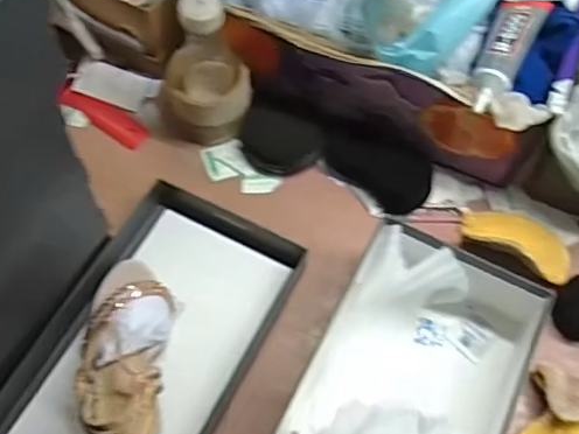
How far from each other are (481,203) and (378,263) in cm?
17.8

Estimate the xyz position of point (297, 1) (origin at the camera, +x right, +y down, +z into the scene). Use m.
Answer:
(0.008, -0.226, 0.689)

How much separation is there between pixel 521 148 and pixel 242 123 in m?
0.311

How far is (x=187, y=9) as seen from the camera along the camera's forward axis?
0.629 meters

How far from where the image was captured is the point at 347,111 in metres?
0.731

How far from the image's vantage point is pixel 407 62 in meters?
0.653

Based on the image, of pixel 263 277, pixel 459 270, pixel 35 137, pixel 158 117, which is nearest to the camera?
pixel 35 137

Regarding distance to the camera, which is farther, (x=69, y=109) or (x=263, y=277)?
(x=69, y=109)

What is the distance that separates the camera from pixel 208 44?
0.704 m

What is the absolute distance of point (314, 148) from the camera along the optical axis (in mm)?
748

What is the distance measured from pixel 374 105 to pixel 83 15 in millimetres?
339

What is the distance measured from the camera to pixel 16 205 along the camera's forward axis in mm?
500

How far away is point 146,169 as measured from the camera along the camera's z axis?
2.462ft

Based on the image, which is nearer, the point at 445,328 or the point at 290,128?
the point at 445,328

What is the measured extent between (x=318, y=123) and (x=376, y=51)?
117 mm

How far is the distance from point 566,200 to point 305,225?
0.295 metres

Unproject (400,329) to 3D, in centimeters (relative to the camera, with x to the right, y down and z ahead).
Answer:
(11.3, 11.4, 66.7)

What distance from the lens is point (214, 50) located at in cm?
70.5

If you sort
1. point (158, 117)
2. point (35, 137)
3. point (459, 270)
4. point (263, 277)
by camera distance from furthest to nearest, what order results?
point (158, 117), point (263, 277), point (459, 270), point (35, 137)

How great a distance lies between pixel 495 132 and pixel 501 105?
0.032 meters

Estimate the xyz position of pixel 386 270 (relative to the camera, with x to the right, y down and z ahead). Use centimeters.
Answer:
(9.5, 5.1, 63.7)

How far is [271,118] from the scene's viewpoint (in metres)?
0.754

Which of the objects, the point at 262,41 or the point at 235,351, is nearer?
the point at 235,351
